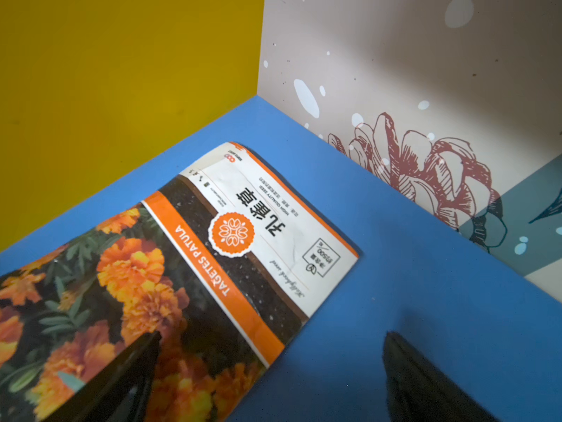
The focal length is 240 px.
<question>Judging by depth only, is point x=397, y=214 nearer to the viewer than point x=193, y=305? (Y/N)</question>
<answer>N</answer>
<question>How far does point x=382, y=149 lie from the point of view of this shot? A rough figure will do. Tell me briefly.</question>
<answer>Somewhere near 0.35 m.</answer>
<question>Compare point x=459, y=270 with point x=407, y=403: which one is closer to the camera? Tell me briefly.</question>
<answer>Point x=407, y=403, I think.</answer>
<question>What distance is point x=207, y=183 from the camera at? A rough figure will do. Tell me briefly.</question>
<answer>0.14 m or so.</answer>
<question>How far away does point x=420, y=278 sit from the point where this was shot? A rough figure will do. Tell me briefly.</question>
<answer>The camera is 0.14 m from point x=420, y=278.</answer>
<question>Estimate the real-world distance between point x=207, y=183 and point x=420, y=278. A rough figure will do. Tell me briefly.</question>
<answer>Straight line: 0.13 m.</answer>
